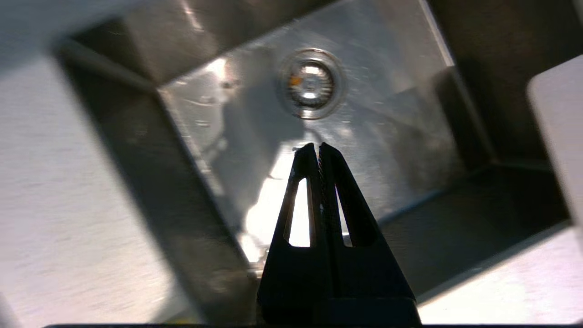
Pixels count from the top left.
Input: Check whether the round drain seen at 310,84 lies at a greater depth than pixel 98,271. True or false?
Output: True
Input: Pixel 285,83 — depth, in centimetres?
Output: I'd estimate 49.1 centimetres.
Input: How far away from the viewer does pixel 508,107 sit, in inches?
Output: Around 16.4 inches.
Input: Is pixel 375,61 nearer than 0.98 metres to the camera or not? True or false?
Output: True
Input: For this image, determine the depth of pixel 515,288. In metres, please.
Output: It's 0.317 metres away.
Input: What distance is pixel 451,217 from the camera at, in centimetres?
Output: It's 41.3 centimetres away.
